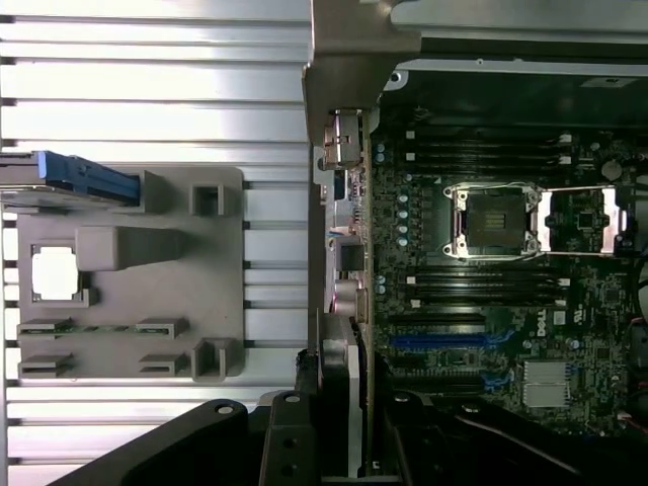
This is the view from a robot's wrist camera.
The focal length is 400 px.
<question>So how far away from us is the gpu at (340, 385) in this picture in m?</question>
<answer>0.117</answer>
<question>How far is the surface at (599, 135) located from the gpu at (340, 385) in m?</question>
<answer>0.404</answer>
<question>Depth of the surface at (143, 238) from the viewer in m?</question>
<answer>0.297</answer>
<question>Estimate how far from the lens the surface at (461, 284) is. Use m.</question>
<answer>0.383</answer>
<question>Is the surface at (165, 112) nearer than 0.2 m to the camera or not?</question>
<answer>Nope.</answer>
<question>What's the distance to the surface at (21, 41) from the camera position in m?</question>
<answer>0.390</answer>
<question>Please tell me the depth of the surface at (43, 266) as seen from the camera. Use m.</question>
<answer>0.370</answer>
